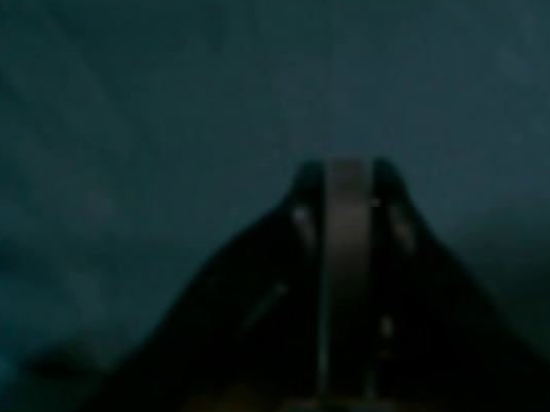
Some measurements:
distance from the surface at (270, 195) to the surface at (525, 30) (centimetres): 10.4
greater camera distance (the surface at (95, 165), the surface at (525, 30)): surface at (95, 165)
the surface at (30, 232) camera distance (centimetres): 25.8
